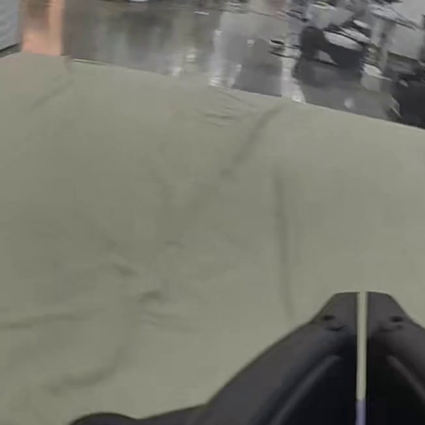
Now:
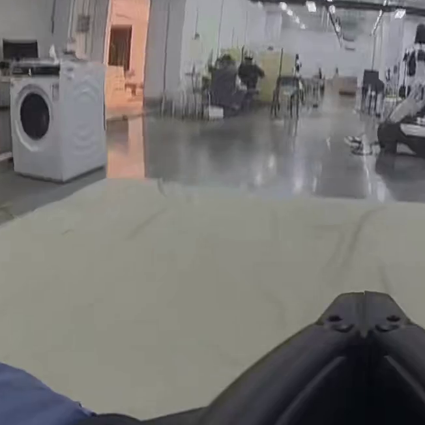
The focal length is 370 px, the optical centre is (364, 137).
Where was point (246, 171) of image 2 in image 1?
[164, 59]
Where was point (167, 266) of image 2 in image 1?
[62, 150]
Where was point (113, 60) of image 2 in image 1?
out of view
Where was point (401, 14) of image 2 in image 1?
out of view
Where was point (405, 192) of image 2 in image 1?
[318, 98]
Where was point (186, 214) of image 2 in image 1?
[89, 97]
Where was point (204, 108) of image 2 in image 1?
out of view
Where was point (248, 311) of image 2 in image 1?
[137, 200]
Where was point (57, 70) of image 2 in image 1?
out of view
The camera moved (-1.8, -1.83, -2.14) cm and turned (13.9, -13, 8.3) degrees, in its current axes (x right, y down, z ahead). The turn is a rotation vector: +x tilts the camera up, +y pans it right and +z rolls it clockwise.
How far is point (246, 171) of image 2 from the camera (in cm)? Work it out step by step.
In image 1: (164, 59)
Lens distortion: too large to triangulate
Estimated depth ≈ 310.7 cm
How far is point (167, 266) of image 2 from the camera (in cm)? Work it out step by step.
In image 1: (62, 150)
Lens distortion: too large to triangulate
Estimated depth ≈ 60.4 cm
